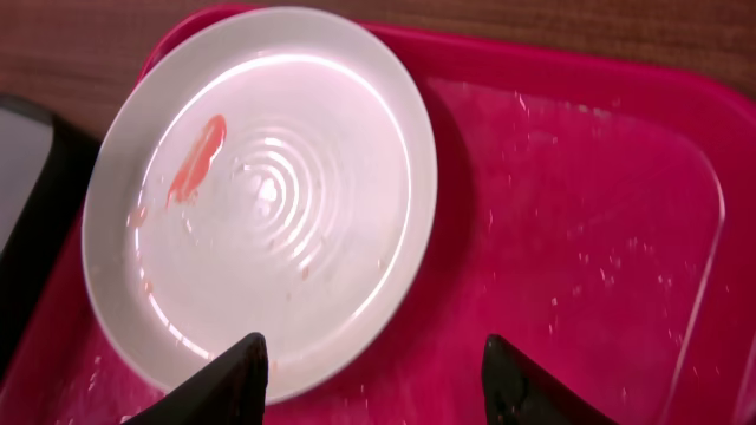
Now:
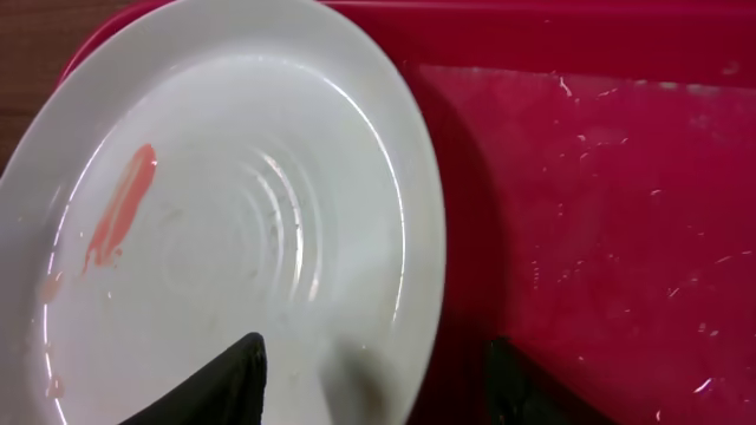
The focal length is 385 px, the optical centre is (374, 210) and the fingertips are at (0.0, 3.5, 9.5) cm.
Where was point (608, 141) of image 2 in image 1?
[545, 139]
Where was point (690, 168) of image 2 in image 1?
[590, 161]
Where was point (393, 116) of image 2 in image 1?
[409, 114]
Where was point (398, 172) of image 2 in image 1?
[410, 154]
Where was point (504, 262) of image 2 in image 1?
[472, 213]
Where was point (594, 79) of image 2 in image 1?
[539, 100]
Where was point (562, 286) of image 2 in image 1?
[506, 228]
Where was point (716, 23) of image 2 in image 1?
[606, 75]
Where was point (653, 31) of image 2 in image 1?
[573, 74]
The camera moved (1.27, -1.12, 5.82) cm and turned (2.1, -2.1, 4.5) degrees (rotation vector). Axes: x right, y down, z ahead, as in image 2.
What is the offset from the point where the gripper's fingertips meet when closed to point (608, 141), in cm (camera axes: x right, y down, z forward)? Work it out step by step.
In image 1: (545, 139)
Lens distortion: small
With the camera's turn undone = (545, 139) rotated by (-2.1, 2.1, -4.5) degrees = (555, 139)
Parallax in x = 555 - 608 = -53 px
Pixels from centre = 555 - 374 = 181 px
Depth = (focal length * move right - pixels from centre * move ahead) / parallax = (385 * 1.27 - 181 * 5.82) / (-53) = (488.95 - 1053.42) / (-53) = -564.47 / (-53) = 10.7 cm
Right of the camera = (x - centre x) * depth / focal length = (608 - 374) * 10.7 / 385 = 6.5 cm
Down from the camera = (y - centre y) * depth / focal length = (141 - 210) * 10.7 / 385 = -1.9 cm
Offset = (right, down, depth) - fingertips = (6.5, -1.9, 10.7) - (0.0, 3.5, 9.5) = (6.5, -5.4, 1.2) cm
Between the fingers? no
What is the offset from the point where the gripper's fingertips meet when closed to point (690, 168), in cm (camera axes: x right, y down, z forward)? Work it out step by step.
In image 1: (590, 161)
Lens distortion: small
With the camera's turn undone = (590, 161) rotated by (-2.1, 2.1, -4.5) degrees = (604, 157)
Parallax in x = 604 - 690 = -86 px
Pixels from centre = 604 - 374 = 230 px
Depth = (focal length * move right - pixels from centre * move ahead) / parallax = (385 * 1.27 - 230 * 5.82) / (-86) = (488.95 - 1338.6) / (-86) = -849.65 / (-86) = 9.9 cm
Right of the camera = (x - centre x) * depth / focal length = (690 - 374) * 9.9 / 385 = 8.1 cm
Down from the camera = (y - centre y) * depth / focal length = (168 - 210) * 9.9 / 385 = -1.1 cm
Offset = (right, down, depth) - fingertips = (8.1, -1.1, 9.9) - (0.0, 3.5, 9.5) = (8.1, -4.6, 0.4) cm
Between the fingers? no
